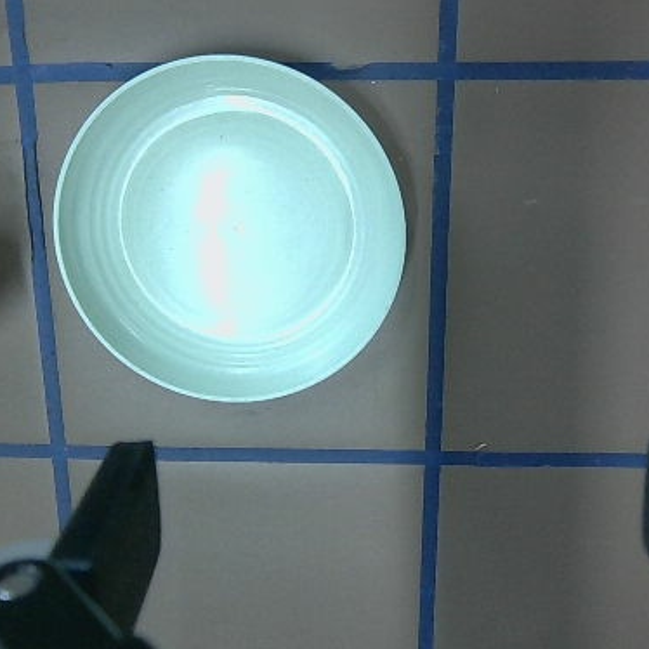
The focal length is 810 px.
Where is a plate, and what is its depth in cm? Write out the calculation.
Pixel: (229, 212)
Opposite edges: (54, 229), (405, 229)
Apparent span = 405 - 54 = 351 px
True span ≈ 19.6 cm
Depth = focal length · true span / apparent span = 810 · 19.6 / 351 = 45.2 cm
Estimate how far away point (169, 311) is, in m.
0.484
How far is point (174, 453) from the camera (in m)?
0.517
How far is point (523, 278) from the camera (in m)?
0.476
